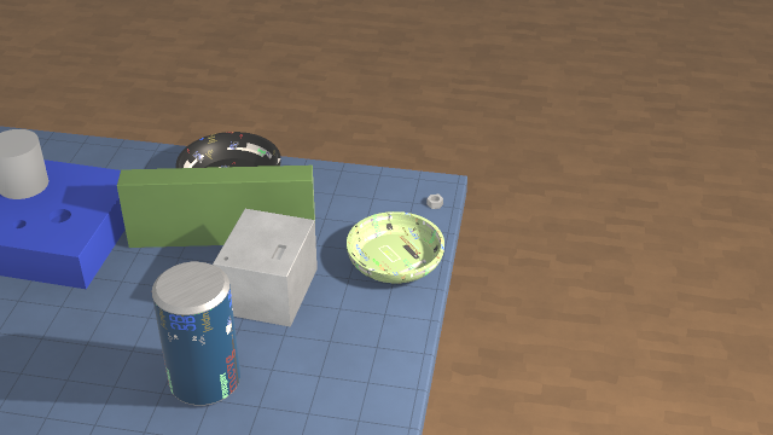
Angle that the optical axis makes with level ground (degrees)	39
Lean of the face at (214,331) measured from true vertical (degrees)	0
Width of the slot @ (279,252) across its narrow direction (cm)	0.9
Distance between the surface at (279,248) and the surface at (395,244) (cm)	14.7
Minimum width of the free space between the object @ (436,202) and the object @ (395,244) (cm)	5.0
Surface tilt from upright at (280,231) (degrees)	90
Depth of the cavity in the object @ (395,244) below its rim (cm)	2.0
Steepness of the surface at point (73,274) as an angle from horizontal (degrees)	90
